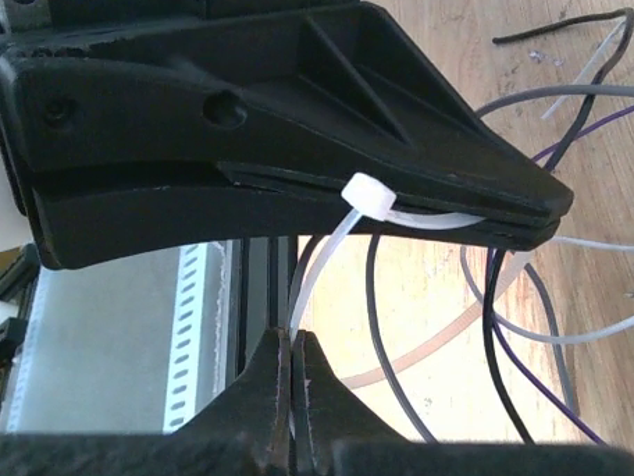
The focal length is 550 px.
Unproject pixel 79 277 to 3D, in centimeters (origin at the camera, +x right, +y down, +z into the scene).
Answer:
(-26.3, 4.4, 59.7)

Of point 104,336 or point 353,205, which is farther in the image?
point 104,336

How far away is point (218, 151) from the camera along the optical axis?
0.405ft

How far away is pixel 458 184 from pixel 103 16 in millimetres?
90

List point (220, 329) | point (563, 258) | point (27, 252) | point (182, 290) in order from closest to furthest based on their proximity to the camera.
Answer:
1. point (563, 258)
2. point (220, 329)
3. point (182, 290)
4. point (27, 252)

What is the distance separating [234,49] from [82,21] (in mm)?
35

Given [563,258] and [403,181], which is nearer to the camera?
[403,181]

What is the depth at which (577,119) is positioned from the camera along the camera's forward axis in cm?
21.1

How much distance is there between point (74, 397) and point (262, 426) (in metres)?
0.48

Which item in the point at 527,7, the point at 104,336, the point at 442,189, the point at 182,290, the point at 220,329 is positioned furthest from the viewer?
the point at 104,336

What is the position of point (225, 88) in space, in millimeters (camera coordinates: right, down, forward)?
(-19, -31, 117)

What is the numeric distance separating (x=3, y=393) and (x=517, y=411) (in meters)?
0.68

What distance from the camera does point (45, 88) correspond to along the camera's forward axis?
0.11 meters

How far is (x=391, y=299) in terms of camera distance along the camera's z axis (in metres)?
0.26

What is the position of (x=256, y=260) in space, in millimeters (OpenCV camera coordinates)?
(-39, 15, 354)

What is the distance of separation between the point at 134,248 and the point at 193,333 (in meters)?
0.25

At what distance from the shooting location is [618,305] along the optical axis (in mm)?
188

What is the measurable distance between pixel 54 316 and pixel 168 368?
0.30 m

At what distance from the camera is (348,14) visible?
6.07 inches

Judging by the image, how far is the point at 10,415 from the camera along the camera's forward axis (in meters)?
0.62

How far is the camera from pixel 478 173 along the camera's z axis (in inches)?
4.94

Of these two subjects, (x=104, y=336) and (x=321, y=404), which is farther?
(x=104, y=336)

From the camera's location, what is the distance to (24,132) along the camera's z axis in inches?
4.32
